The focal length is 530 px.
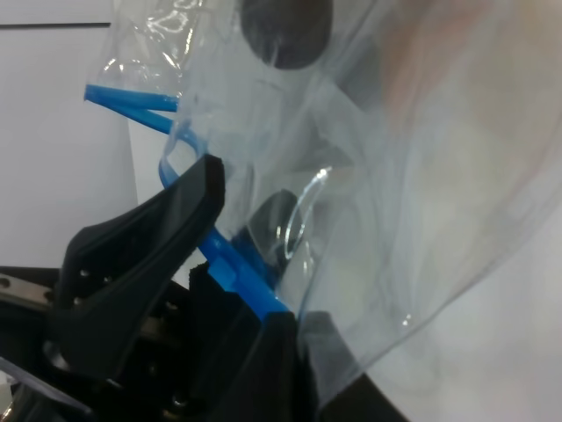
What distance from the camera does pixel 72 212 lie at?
939 millimetres

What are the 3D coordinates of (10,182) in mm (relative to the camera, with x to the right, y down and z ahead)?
(-436, -47, 866)

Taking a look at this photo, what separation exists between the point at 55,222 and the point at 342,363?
93.5 cm

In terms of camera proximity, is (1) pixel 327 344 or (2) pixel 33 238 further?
(2) pixel 33 238

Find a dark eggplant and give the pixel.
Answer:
(285, 26)

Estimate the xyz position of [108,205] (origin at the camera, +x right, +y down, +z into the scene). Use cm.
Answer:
(-31.2, -1.1, 96.2)

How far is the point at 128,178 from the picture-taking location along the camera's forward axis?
3.132 feet

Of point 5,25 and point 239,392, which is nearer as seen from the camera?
point 239,392

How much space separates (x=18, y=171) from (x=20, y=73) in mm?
159

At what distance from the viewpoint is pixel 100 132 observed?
2.925 feet

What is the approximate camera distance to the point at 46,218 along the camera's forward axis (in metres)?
0.922

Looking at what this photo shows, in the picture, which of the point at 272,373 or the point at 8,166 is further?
the point at 8,166

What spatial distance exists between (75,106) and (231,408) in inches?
33.77

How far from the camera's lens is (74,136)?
87.4 cm

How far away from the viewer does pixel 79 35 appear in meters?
0.804

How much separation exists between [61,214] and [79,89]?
0.225 metres

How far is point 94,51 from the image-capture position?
824 mm

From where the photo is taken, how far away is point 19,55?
2.576ft
